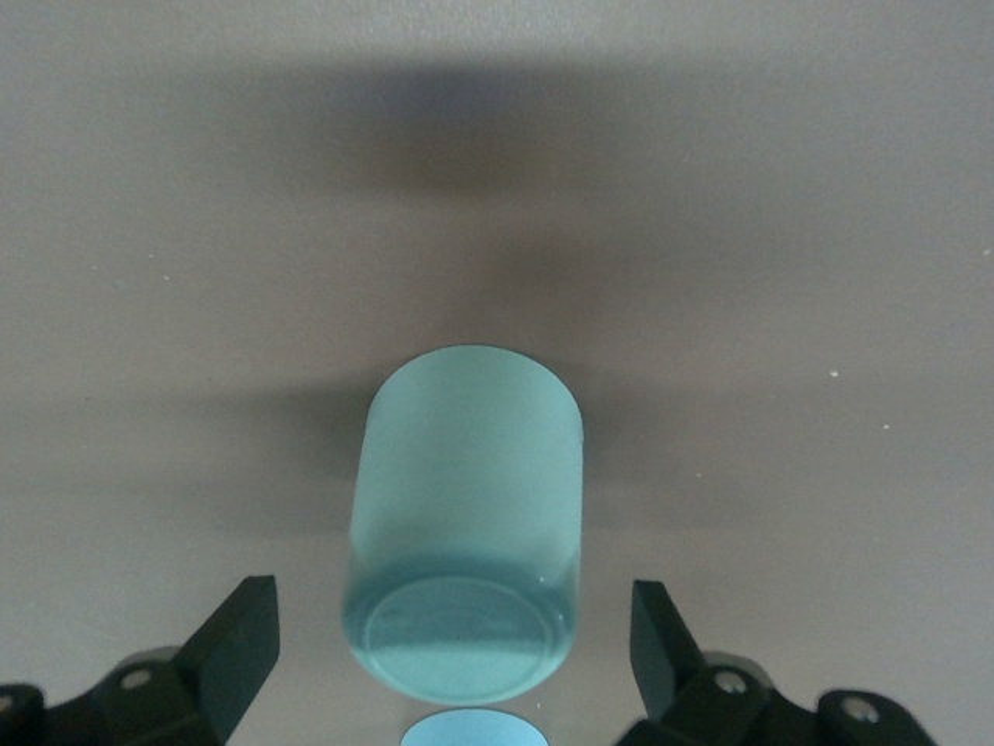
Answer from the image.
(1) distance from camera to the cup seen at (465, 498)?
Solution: 14.3 cm
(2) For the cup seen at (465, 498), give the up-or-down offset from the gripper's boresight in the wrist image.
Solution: up by 3.3 cm
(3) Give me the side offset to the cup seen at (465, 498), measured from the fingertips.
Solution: right by 0.2 cm
